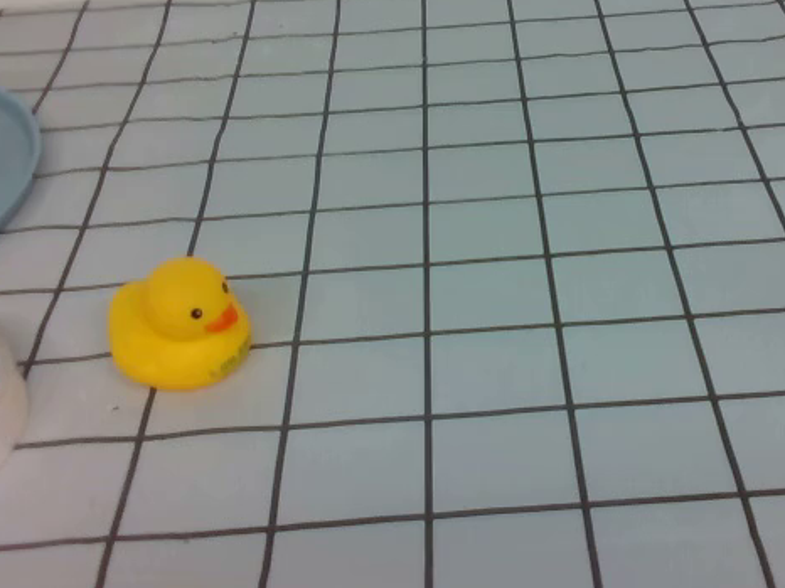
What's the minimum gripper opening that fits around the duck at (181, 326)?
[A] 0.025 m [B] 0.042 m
[B]
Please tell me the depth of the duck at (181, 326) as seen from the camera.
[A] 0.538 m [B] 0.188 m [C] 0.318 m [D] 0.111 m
[C]
